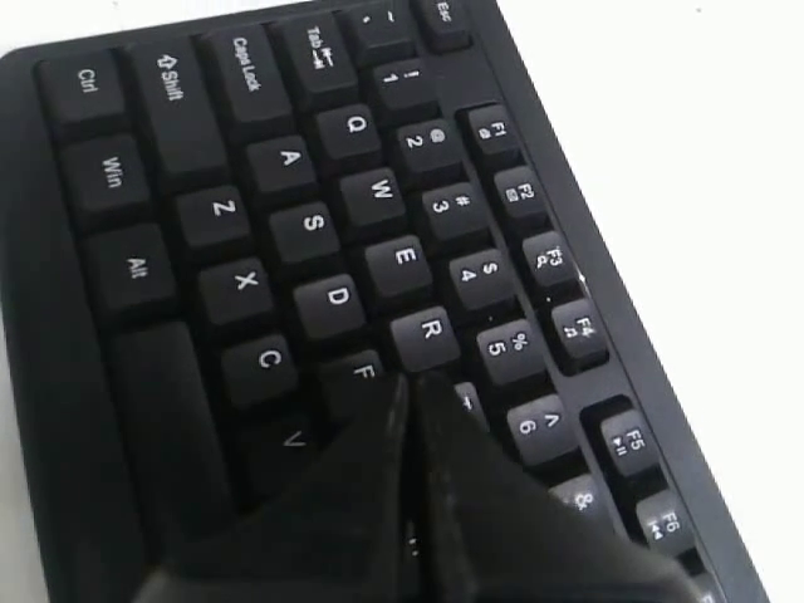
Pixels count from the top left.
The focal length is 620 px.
<question>How much left-right adjustment before the fingers are lined up with the keyboard at column 274, row 207?</question>
<answer>left by 3.1 centimeters</answer>
<question>So how far away from us is the keyboard at column 274, row 207 in this picture?</question>
<answer>14.8 centimeters</answer>
